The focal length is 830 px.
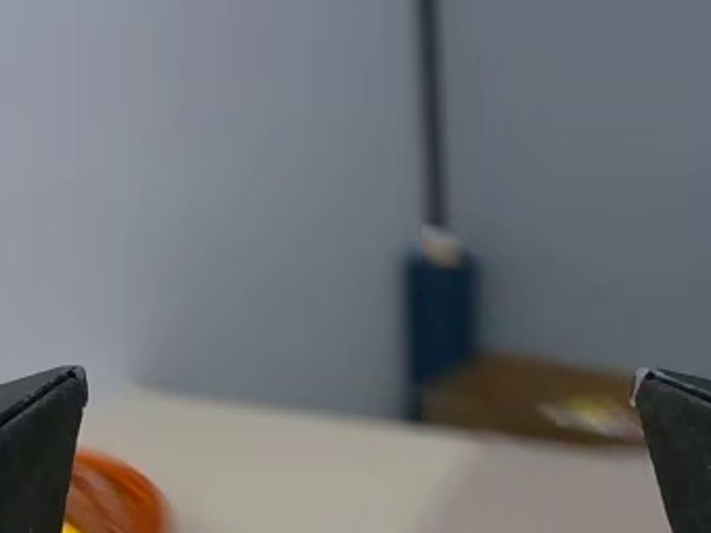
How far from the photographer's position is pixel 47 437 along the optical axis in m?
0.084

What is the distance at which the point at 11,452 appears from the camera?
7.4 centimetres

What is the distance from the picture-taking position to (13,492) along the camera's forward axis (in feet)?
0.240

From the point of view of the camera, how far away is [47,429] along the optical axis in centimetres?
8.4

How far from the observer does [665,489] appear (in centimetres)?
9.8
